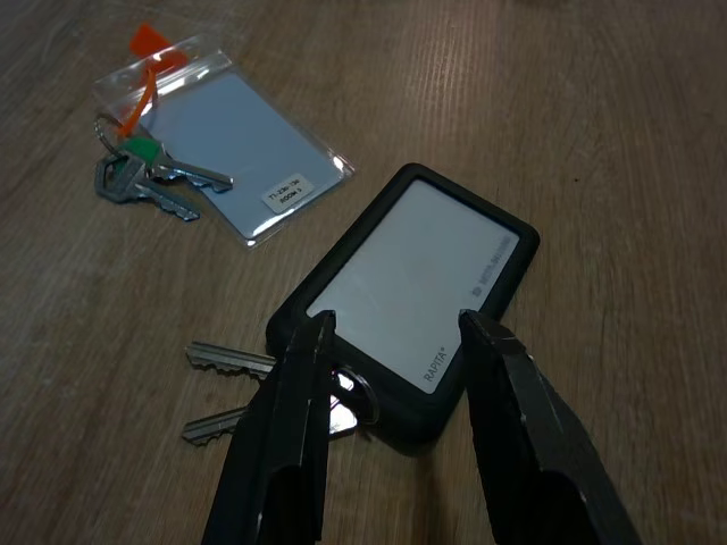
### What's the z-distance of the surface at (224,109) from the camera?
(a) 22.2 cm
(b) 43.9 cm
(a)

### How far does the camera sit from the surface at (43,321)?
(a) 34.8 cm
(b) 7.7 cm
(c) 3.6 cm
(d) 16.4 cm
(d)

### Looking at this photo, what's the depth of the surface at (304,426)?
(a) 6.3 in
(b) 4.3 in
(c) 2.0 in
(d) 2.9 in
(d)

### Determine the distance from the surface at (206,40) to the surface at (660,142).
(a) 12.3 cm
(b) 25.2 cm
(b)

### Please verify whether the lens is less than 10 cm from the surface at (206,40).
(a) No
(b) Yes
(a)

